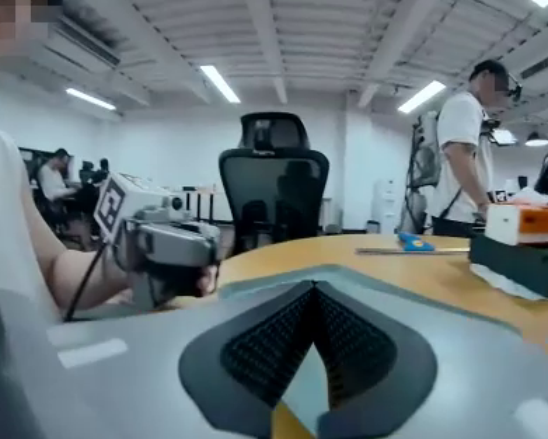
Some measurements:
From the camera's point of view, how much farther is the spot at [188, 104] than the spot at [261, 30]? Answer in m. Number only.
2.30

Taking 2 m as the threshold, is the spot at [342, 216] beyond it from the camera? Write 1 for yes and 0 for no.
1

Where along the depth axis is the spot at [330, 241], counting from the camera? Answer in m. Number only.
0.66

